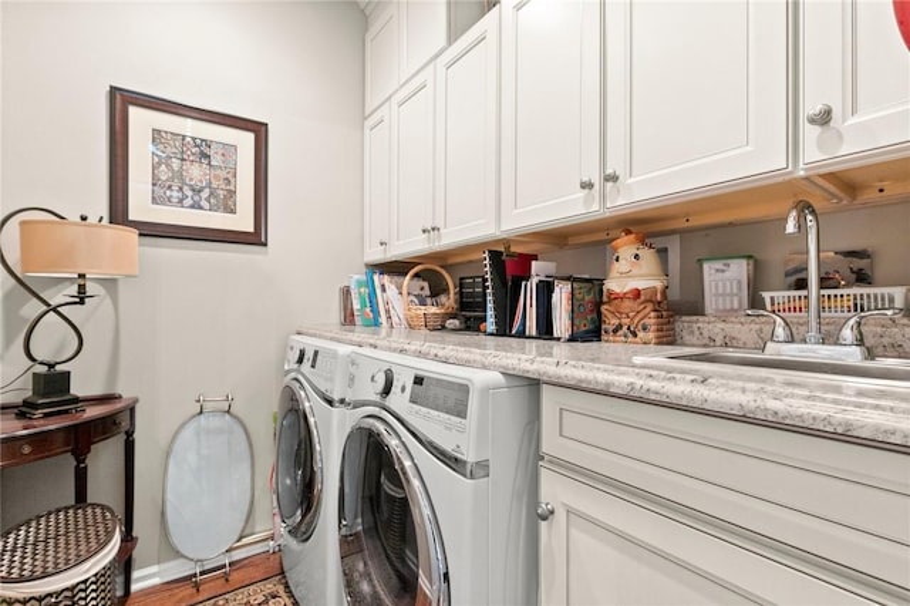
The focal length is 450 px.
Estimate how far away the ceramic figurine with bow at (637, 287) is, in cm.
127.3
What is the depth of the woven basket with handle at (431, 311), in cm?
199.2
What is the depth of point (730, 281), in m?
1.249
